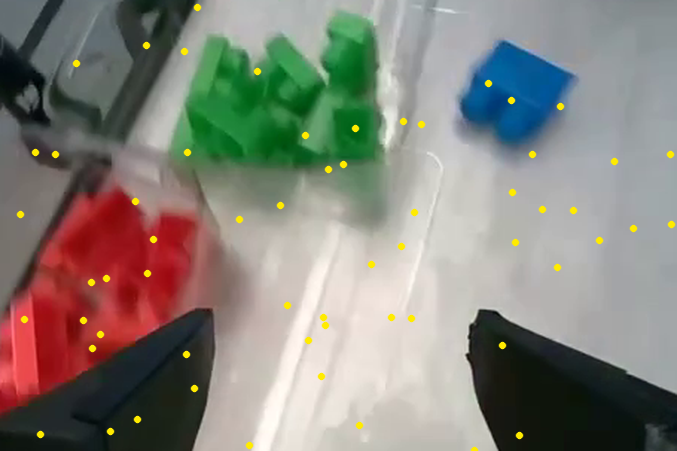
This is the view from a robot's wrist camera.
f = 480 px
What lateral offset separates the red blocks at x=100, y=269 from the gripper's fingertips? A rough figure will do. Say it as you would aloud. left by fifteen centimetres
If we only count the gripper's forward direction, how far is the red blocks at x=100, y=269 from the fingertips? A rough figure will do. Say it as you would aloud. twenty-four centimetres
